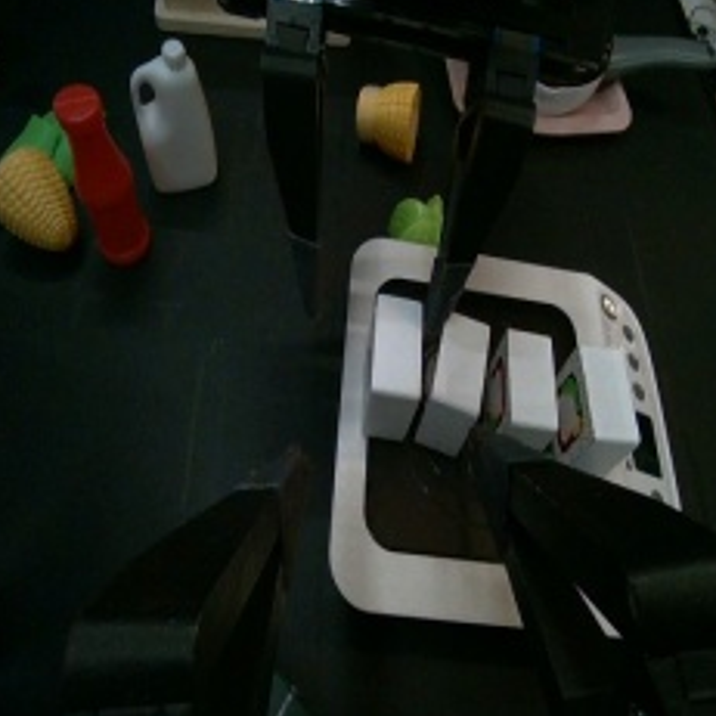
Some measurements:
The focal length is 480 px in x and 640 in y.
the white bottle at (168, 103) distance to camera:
26.4 centimetres
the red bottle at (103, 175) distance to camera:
23.8 centimetres
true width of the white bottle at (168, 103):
3.7 centimetres
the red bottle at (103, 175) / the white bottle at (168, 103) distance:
5.0 centimetres
